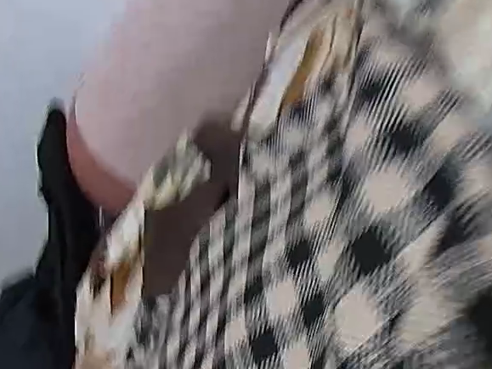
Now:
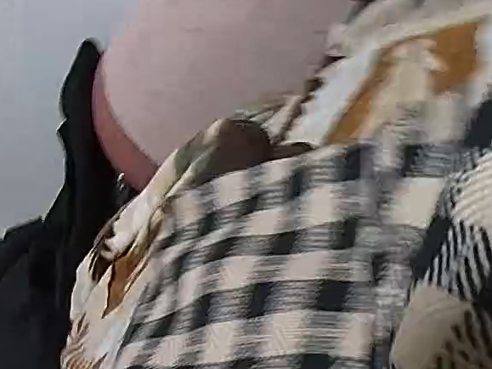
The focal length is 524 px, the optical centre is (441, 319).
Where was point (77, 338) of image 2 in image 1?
[86, 352]
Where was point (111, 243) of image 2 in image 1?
[107, 258]
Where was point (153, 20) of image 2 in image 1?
[117, 65]
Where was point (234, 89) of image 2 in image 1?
[195, 106]
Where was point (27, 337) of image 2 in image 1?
[39, 360]
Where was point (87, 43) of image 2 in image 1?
[53, 105]
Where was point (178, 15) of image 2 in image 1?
[139, 56]
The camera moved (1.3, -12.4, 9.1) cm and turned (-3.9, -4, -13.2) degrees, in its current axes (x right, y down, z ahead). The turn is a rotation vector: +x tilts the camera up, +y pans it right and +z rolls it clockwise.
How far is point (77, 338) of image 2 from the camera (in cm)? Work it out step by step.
In image 1: (86, 352)
Lens distortion: too large to triangulate
Estimated depth ≈ 49.4 cm
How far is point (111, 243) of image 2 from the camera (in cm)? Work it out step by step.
In image 1: (107, 258)
Lens distortion: too large to triangulate
Estimated depth ≈ 48.6 cm
